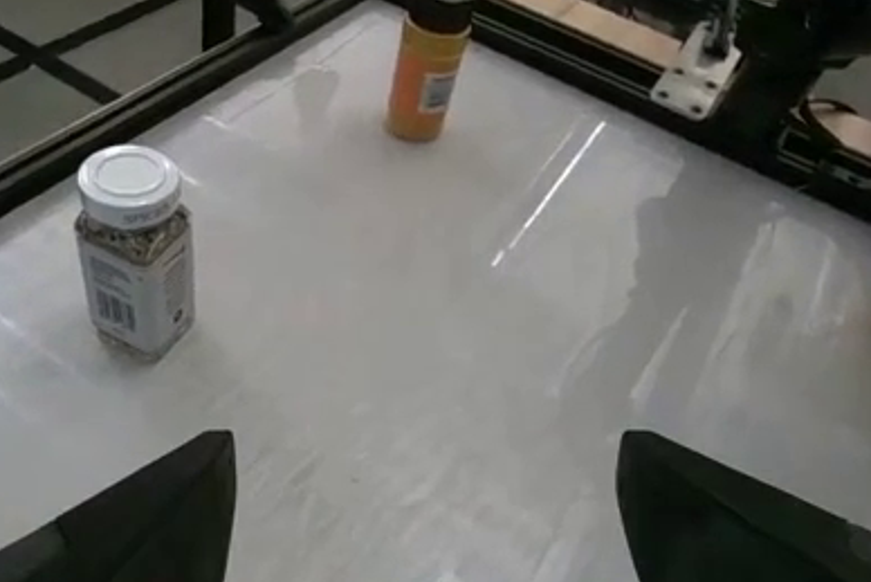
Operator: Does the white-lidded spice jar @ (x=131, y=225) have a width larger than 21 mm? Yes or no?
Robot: Yes.
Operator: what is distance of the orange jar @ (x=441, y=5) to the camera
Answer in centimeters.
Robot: ~48.8 cm.
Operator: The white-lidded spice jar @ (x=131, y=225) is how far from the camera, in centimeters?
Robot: ~32.4 cm.
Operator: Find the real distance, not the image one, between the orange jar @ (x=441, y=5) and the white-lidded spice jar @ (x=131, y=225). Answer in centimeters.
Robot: ~28.5 cm.
